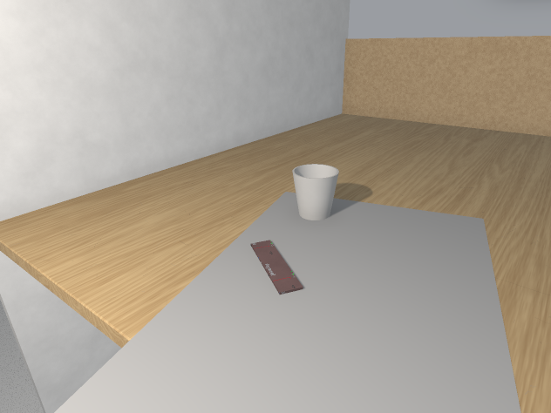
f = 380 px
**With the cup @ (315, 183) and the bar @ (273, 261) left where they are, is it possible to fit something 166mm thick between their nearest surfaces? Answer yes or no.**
no

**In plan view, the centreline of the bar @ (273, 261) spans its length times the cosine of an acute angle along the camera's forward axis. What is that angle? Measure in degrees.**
19 degrees

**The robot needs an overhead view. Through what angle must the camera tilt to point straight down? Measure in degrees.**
66 degrees

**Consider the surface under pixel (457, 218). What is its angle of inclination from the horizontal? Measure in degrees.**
0 degrees

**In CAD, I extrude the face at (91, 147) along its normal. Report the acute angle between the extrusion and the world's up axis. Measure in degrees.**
90 degrees

